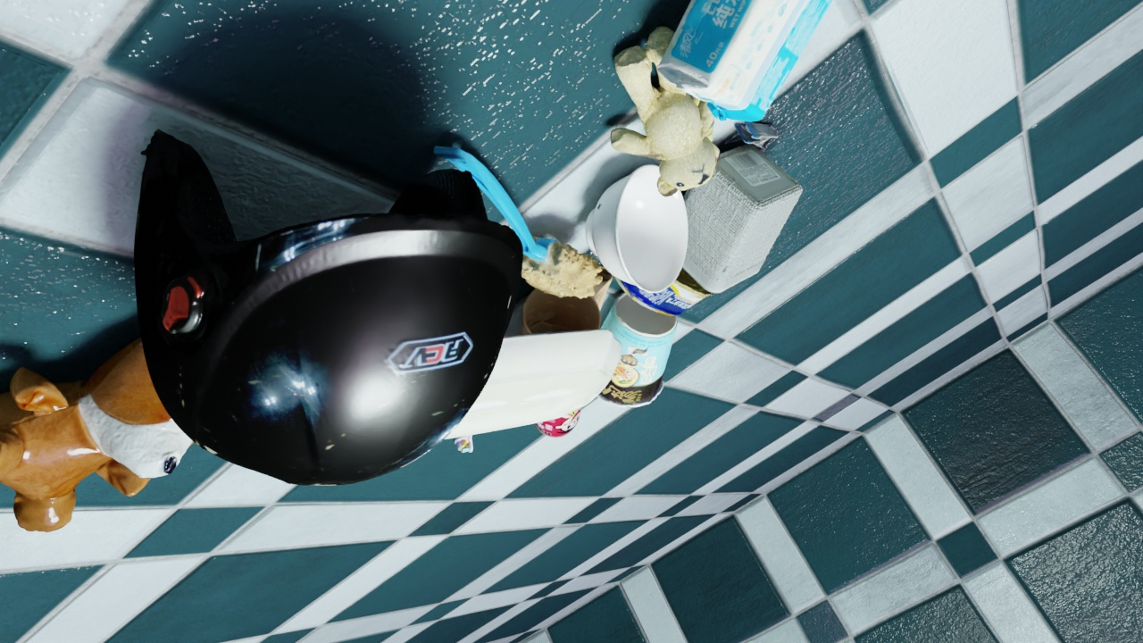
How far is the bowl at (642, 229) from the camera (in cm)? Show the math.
Edges: (649, 164), (649, 291)
True size parallel to the image plane ≈ 12.1 cm
Size in the image = 291 − 164 = 127 px
Focal length ≈ 820 px
Distance = focal length × true size / size in the image = 820 × 12.1 / 127 = 78.1 cm
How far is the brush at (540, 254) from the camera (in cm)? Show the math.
Edges: (434, 152), (596, 293)
True size parallel to the image plane ≈ 18.9 cm
Size in the image = √((596 − 434)² + (293 − 152)²) = 215 px
Distance = focal length × true size / size in the image = 820 × 18.9 / 215 = 72.1 cm
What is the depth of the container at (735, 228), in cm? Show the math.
Edges: (779, 167), (686, 273)
True size parallel to the image plane ≈ 14.2 cm
Size in the image = √((779 − 686)² + (273 − 167)²) = 141 px
Distance = focal length × true size / size in the image = 820 × 14.2 / 141 = 82.6 cm
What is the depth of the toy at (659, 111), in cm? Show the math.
Edges: (624, 49), (691, 188)
True size parallel to the image plane ≈ 12.6 cm
Size in the image = √((691 − 624)² + (188 − 49)²) = 154 px
Distance = focal length × true size / size in the image = 820 × 12.6 / 154 = 67.1 cm
